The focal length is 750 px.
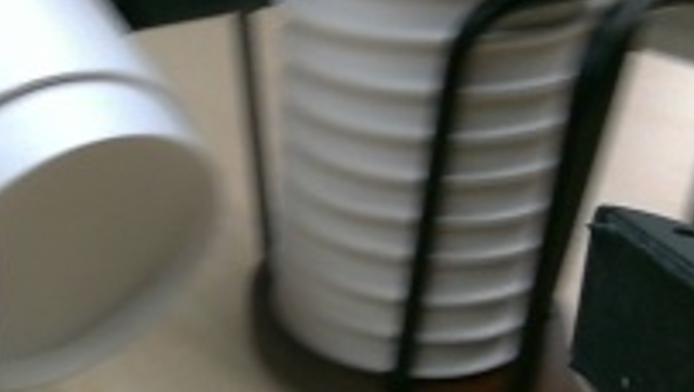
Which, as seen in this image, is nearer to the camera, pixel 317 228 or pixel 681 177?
pixel 317 228

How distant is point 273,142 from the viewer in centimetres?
38.9

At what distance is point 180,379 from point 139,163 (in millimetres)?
128

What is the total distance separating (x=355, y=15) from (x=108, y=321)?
0.092 metres

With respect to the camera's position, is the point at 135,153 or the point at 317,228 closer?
the point at 135,153

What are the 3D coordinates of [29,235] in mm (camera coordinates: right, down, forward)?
(-52, 6, 116)

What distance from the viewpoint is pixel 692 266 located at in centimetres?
8.8

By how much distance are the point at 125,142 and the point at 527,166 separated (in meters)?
0.115

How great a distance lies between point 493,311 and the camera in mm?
219

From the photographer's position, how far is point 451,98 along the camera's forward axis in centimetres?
17.4

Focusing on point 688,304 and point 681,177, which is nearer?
point 688,304

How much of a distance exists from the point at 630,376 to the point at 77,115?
0.085 metres

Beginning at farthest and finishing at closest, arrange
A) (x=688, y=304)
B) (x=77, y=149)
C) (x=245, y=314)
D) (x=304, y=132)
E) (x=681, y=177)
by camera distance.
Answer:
(x=681, y=177), (x=245, y=314), (x=304, y=132), (x=77, y=149), (x=688, y=304)

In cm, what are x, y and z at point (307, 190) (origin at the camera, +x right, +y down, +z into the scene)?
(-1.2, -0.1, 21.0)

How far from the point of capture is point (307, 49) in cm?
19.6

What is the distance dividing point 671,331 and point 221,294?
0.663 ft

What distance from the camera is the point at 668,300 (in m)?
0.090

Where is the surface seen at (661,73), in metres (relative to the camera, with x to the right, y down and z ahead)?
(0.194, -0.077, 0.510)

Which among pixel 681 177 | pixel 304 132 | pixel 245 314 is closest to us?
pixel 304 132

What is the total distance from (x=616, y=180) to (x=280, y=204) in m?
0.208

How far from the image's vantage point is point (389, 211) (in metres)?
0.198

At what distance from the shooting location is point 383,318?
8.47 inches

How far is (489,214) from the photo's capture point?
20.1 cm
